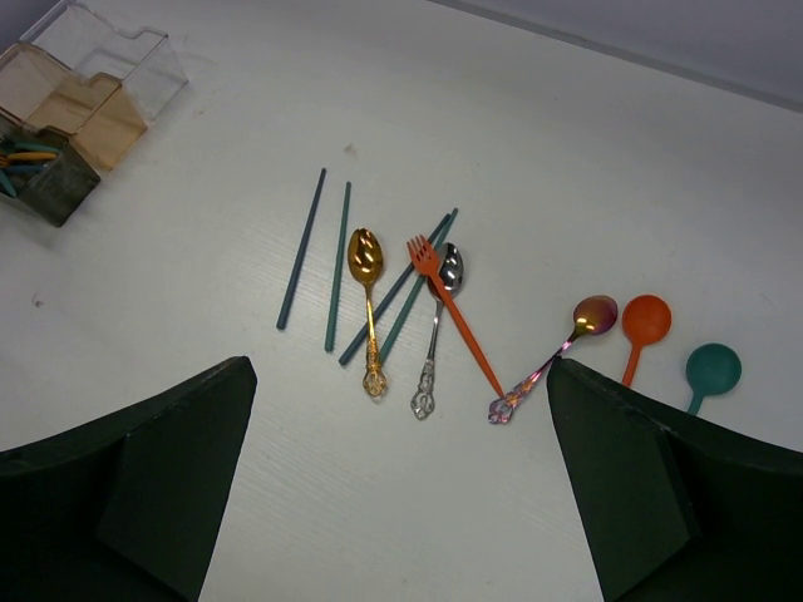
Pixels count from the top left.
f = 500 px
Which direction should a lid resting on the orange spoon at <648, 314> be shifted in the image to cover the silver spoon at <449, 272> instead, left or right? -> left
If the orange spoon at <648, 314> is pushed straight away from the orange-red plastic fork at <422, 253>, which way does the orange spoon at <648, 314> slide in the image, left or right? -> right
